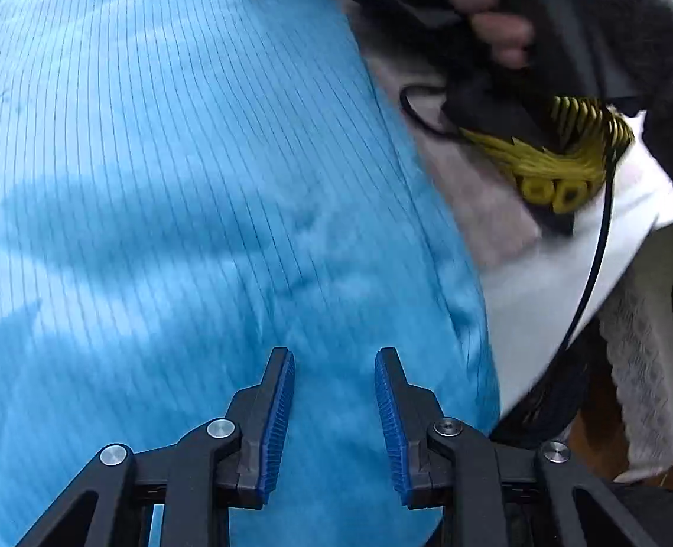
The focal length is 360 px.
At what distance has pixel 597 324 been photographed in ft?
2.31

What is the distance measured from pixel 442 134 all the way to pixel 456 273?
4.48 inches

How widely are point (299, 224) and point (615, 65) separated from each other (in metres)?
0.17

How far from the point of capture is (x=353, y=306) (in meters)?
0.13

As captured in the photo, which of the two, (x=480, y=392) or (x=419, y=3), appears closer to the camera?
(x=480, y=392)

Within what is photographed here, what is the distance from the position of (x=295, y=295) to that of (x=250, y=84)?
105 millimetres

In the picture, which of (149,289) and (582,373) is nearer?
(149,289)

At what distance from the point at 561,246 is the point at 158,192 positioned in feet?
0.84

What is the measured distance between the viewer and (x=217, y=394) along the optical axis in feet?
0.37

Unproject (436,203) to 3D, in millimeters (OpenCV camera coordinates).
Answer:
(44, -31, 154)

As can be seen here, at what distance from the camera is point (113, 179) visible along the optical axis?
0.12 m

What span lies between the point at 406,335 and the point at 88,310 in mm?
117

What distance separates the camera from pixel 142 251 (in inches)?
4.65

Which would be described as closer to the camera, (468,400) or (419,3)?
(468,400)

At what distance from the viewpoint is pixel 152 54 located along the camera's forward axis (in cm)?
14.8

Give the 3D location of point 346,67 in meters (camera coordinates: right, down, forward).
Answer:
(0.005, -0.109, 0.170)

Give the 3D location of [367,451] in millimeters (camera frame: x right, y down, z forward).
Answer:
(11, 64, 121)

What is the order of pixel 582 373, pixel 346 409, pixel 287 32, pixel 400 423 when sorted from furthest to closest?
pixel 582 373, pixel 287 32, pixel 346 409, pixel 400 423

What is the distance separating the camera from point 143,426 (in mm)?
100

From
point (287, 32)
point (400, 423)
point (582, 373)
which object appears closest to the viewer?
point (400, 423)

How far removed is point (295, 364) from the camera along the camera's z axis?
4.91 inches

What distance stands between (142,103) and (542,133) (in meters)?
0.25

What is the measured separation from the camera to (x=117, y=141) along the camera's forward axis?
0.417 feet
